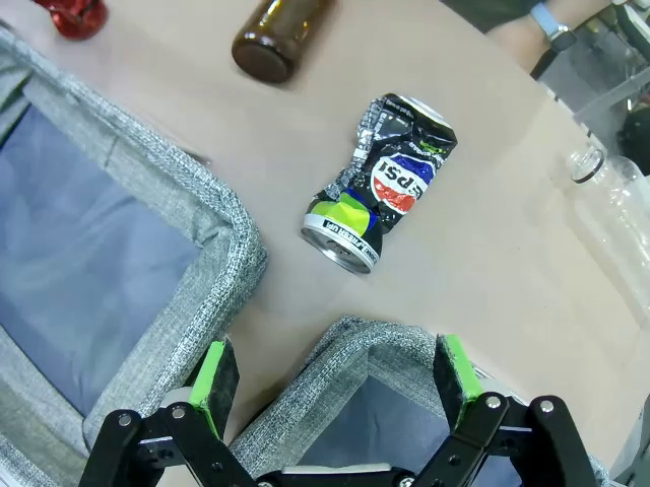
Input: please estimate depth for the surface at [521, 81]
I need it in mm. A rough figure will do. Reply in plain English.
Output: Close to 319 mm.
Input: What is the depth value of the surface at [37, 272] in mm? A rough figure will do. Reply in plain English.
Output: The surface at [37, 272] sits about 226 mm away.
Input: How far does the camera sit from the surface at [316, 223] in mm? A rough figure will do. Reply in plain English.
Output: I'd estimate 223 mm.
